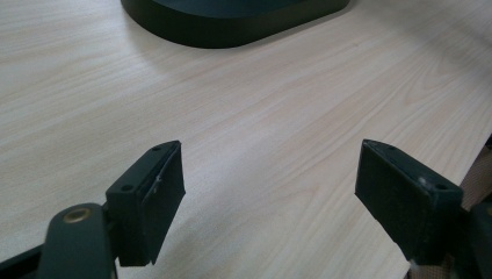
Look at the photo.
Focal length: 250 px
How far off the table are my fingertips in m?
The drop is 0.049 m.
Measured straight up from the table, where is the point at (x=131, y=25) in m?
Its height is 0.000 m.
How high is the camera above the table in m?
The camera is at 0.145 m.
